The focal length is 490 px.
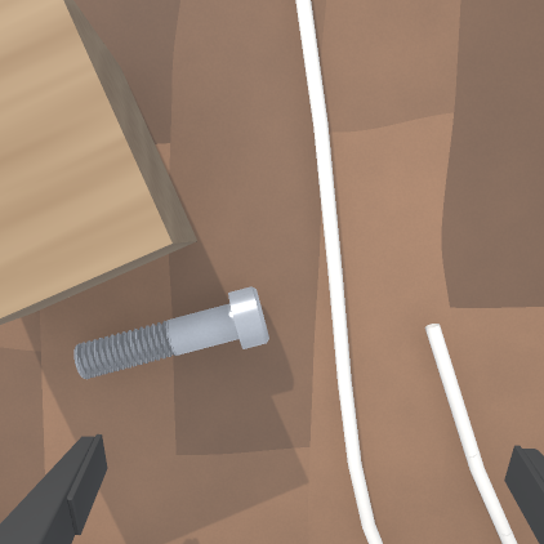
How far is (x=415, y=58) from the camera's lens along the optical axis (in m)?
0.162

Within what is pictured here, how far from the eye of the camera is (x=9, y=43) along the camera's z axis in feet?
0.315

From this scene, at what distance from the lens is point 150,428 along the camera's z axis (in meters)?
0.164

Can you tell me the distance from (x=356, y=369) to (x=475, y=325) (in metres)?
0.043

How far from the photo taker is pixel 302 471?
0.169 meters

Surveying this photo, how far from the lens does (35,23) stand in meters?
0.096

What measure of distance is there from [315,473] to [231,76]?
137mm

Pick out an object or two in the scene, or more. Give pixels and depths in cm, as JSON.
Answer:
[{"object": "block", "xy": [14, 164], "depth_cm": 9.8}, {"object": "bolt", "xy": [177, 337], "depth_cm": 14.8}]

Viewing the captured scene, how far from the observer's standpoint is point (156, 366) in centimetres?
16.3

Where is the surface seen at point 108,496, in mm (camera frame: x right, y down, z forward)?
(-57, 78, 165)

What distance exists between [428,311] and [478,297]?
1.8cm

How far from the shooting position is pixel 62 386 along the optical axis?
0.530ft

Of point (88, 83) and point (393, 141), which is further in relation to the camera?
point (393, 141)

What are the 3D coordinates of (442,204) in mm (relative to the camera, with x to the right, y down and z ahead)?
(57, -22, 166)

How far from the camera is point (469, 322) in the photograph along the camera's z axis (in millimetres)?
169

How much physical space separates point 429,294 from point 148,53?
0.121 m
